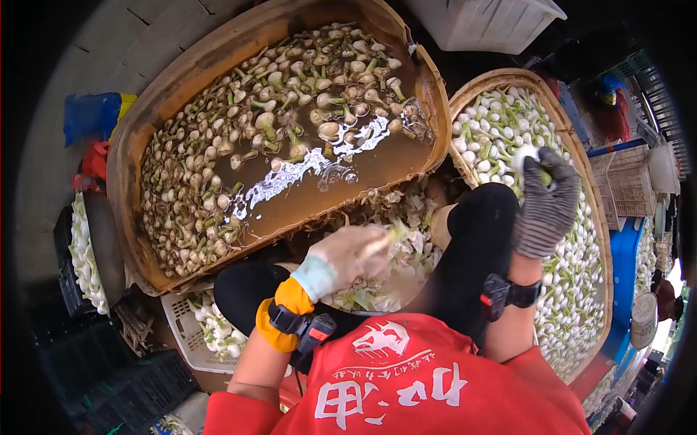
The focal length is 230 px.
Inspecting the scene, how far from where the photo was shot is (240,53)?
0.53m

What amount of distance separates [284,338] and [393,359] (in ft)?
0.51

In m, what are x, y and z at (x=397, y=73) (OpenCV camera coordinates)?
(0.130, -0.480, 0.554)

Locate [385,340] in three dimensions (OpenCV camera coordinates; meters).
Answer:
(0.044, 0.158, 0.293)

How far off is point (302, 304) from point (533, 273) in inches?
12.08

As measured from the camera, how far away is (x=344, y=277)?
1.017 ft

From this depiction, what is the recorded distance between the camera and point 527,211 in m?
0.19

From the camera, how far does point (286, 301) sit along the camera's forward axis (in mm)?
284

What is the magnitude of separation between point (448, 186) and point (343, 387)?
0.77m

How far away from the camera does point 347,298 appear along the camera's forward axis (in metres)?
0.71

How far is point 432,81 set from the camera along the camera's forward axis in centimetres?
45.7

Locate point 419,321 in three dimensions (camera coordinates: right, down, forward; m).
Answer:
(0.120, 0.168, 0.380)

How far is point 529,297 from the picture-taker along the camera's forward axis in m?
0.21

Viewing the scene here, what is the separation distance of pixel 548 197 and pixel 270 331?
386 mm

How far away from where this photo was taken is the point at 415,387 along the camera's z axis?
0.654 ft

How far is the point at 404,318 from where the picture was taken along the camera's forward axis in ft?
1.28

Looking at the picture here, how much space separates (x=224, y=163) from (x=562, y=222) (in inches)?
31.33
